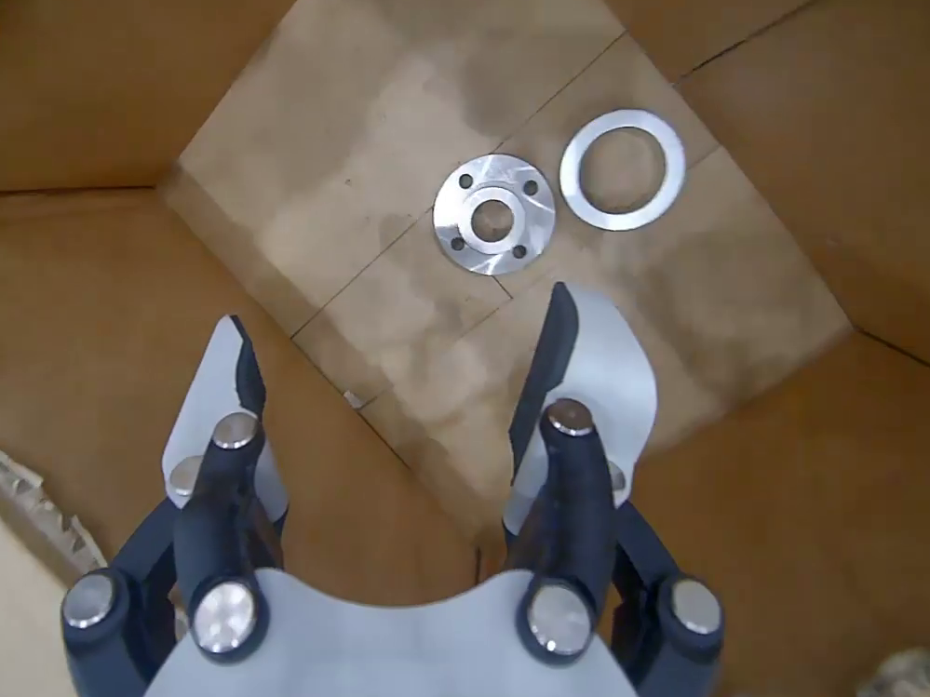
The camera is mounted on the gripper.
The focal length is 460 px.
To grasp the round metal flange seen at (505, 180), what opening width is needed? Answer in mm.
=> Somewhere near 58mm.
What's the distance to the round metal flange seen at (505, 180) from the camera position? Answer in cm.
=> 22cm, roughly.
